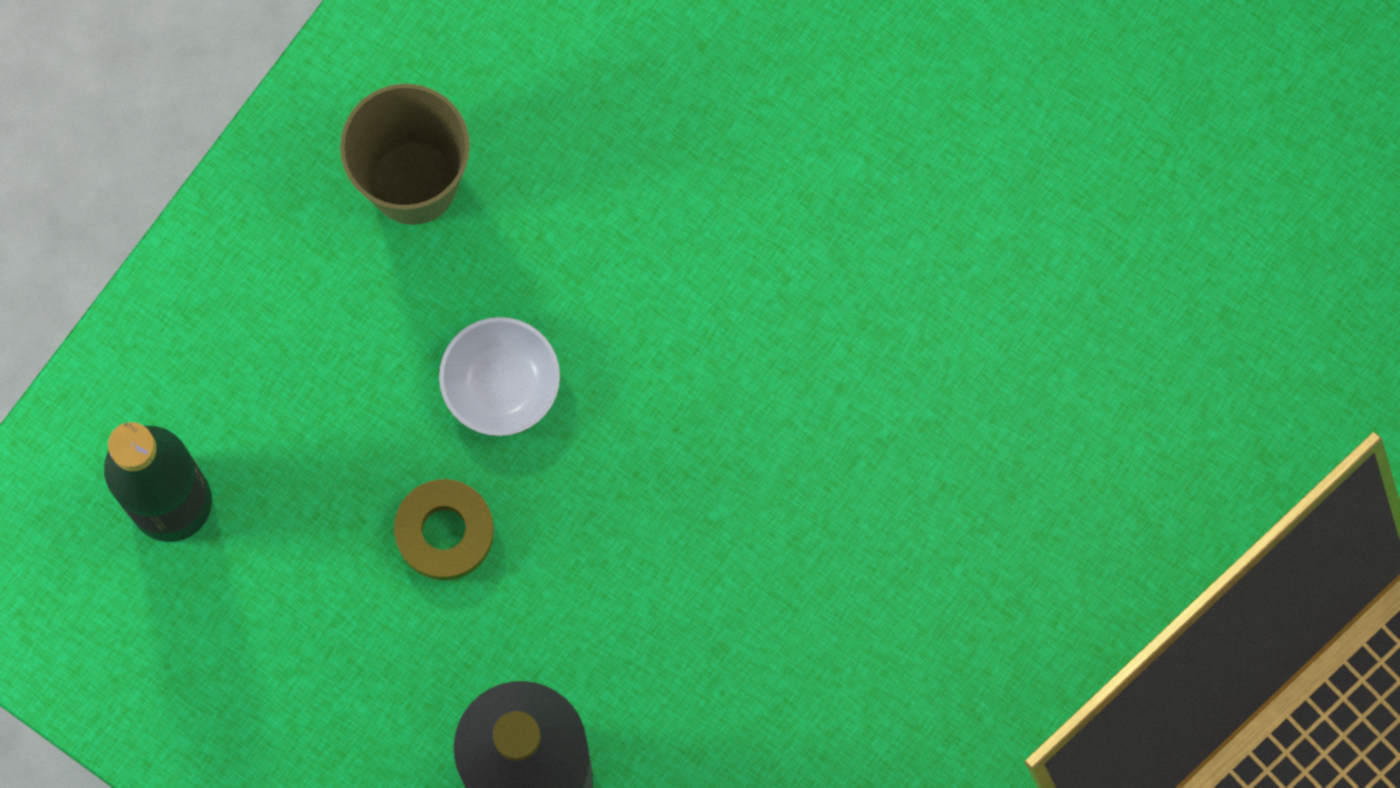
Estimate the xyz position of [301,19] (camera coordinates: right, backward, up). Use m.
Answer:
(-0.376, -4.011, 0.353)

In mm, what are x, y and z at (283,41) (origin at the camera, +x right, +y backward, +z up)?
(-392, -4007, 332)

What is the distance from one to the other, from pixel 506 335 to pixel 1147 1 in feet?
1.752

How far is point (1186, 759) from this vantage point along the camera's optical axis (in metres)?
2.986

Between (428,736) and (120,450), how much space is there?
0.344m

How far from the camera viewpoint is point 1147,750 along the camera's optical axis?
9.621 feet

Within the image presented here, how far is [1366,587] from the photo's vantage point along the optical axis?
9.870 ft

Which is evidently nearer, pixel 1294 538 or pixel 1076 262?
pixel 1294 538

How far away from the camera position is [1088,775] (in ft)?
9.494

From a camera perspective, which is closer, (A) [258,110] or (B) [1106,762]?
(B) [1106,762]

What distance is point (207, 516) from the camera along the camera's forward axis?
3050mm

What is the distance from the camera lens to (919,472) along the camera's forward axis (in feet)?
10.055

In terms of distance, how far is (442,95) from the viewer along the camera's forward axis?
3.004 m

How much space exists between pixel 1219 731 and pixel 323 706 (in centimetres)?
63.5

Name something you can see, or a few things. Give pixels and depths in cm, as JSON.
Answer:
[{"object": "bottle", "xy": [157, 482], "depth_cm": 288.7}]

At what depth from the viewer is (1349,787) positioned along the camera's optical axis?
3012 mm

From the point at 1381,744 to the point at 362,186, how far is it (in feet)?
2.706
